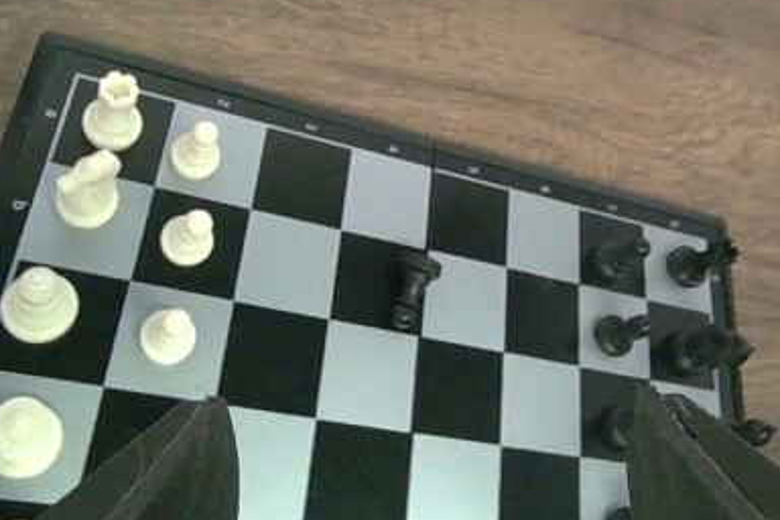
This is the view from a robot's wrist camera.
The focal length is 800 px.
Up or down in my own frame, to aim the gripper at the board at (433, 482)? down
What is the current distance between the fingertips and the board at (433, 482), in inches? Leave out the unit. 6.8
